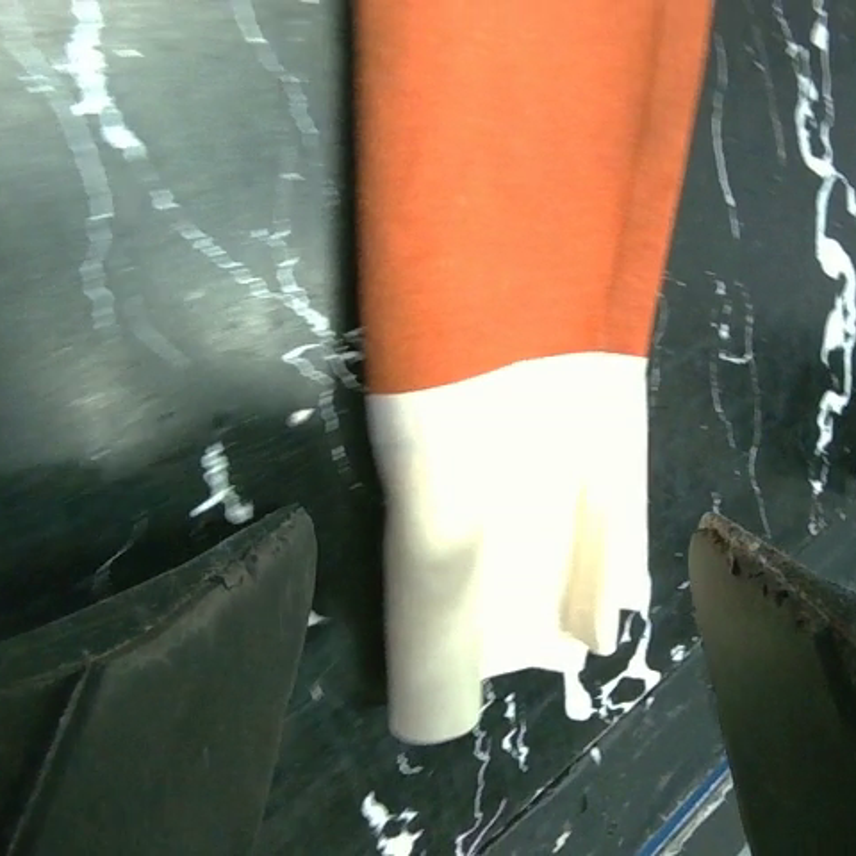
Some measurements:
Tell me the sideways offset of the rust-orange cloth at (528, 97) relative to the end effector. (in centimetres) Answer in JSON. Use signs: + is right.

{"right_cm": 0.6}

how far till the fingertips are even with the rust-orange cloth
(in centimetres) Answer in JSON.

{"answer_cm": 6.5}

